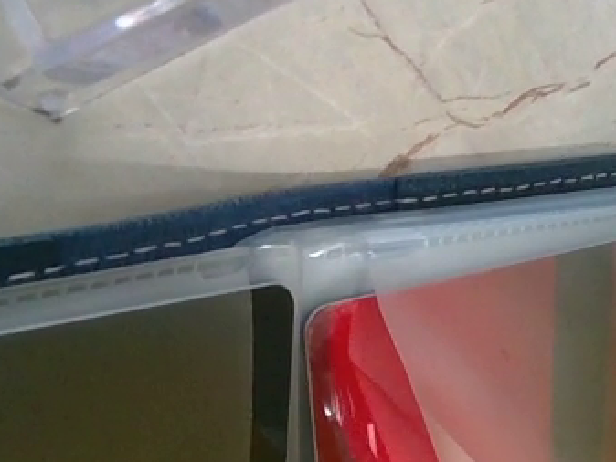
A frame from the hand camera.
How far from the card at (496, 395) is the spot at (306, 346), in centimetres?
3.3 centimetres
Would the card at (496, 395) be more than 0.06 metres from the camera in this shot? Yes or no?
yes
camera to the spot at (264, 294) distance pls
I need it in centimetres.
8.3 centimetres
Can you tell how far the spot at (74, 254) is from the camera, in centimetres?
7.4 centimetres
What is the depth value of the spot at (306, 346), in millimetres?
85 millimetres
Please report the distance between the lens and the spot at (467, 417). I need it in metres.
0.099 metres
